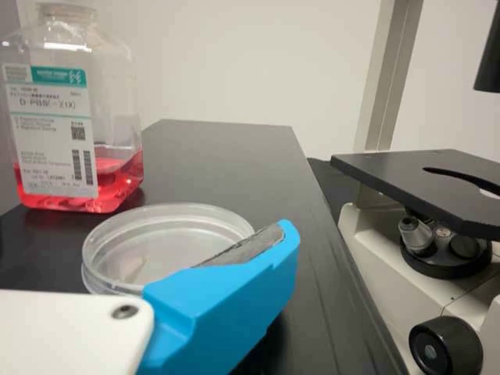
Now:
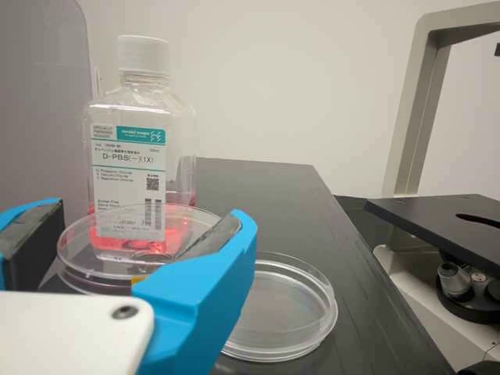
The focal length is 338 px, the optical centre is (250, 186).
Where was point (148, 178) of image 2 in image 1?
[73, 126]
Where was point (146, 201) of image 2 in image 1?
[73, 152]
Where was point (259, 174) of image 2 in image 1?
[231, 135]
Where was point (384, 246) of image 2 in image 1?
[351, 204]
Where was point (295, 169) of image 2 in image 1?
[271, 130]
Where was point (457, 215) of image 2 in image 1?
[424, 168]
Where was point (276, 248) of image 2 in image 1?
[227, 204]
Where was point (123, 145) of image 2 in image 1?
[40, 89]
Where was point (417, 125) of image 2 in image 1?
[389, 75]
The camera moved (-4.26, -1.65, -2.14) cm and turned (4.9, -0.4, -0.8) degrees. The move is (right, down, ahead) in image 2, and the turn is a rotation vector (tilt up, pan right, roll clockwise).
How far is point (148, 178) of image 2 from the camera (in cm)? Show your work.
Match in image 1: (73, 126)
Lens distortion: small
Without the rotation = (73, 126) rotated by (-4.9, 0.4, 0.8) degrees = (79, 153)
Disparity in x = 79 - 148 = -69 px
Pixels from centre = 79 - 250 = -171 px
Depth = (focal length * move right - pixels from centre * move ahead) / disparity = (338 * (-4.26) - (-171) * (-2.14)) / (-69) = (-1439.88 - 365.94) / (-69) = -1805.82 / (-69) = 26.2 cm
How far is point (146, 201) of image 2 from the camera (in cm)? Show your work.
Match in image 1: (73, 152)
Lens distortion: small
Without the rotation = (73, 152) rotated by (-4.9, 0.4, 0.8) degrees = (77, 179)
Disparity in x = 77 - 146 = -69 px
Pixels from centre = 77 - 250 = -173 px
Depth = (focal length * move right - pixels from centre * move ahead) / disparity = (338 * (-4.26) - (-173) * (-2.14)) / (-69) = (-1439.88 - 370.22) / (-69) = -1810.1 / (-69) = 26.2 cm
